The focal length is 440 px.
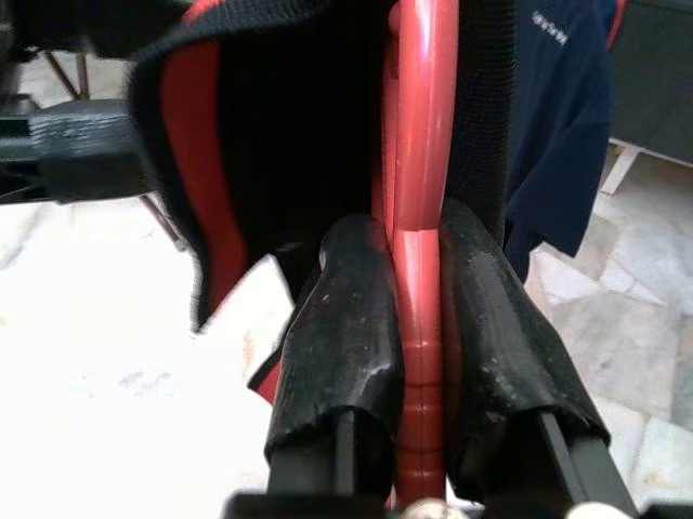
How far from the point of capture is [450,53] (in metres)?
0.06

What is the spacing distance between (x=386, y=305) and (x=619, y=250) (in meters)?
1.32

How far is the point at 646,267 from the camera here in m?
1.13

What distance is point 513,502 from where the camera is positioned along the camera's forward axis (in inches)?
2.38

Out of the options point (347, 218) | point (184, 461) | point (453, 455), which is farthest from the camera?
point (184, 461)

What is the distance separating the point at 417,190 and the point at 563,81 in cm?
50.8

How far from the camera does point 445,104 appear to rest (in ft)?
0.21

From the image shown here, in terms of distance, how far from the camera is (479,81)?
0.283 feet

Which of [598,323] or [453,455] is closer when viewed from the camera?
[453,455]

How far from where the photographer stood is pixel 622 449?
2.749 feet

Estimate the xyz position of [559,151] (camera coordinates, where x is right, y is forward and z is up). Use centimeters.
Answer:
(24.8, 51.3, 11.5)

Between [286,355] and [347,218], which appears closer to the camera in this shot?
[286,355]

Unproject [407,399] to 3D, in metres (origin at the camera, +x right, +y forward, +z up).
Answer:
(0.009, 0.065, -0.022)

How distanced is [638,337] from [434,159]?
1152mm

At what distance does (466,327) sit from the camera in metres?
0.06

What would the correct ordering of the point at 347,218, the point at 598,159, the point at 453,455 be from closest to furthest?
the point at 453,455 → the point at 347,218 → the point at 598,159

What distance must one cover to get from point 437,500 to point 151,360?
102.0 cm

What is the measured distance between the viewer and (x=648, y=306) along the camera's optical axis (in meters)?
1.05

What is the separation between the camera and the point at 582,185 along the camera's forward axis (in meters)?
0.54

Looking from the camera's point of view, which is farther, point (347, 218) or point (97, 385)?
point (97, 385)

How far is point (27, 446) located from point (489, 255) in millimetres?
1070

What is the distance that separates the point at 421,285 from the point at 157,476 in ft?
3.01

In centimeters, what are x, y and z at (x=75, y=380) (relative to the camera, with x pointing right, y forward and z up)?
(-58.0, 92.7, -27.8)
